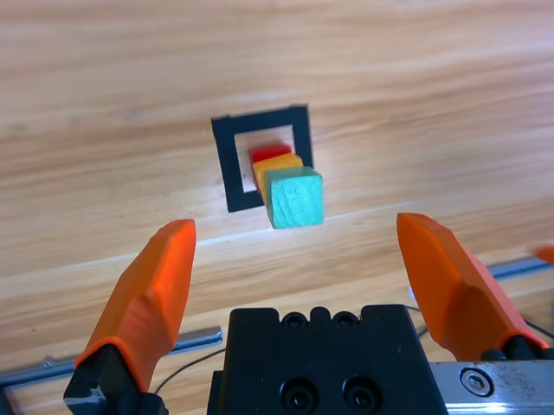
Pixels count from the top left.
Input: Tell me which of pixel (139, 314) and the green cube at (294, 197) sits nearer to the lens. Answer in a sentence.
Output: Pixel (139, 314) is closer.
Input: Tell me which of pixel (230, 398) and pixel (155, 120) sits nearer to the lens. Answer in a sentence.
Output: Pixel (230, 398) is closer.
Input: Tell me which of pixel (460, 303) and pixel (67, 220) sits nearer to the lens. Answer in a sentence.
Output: Pixel (460, 303) is closer.
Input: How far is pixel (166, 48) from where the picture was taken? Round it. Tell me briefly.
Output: Close to 33 centimetres.
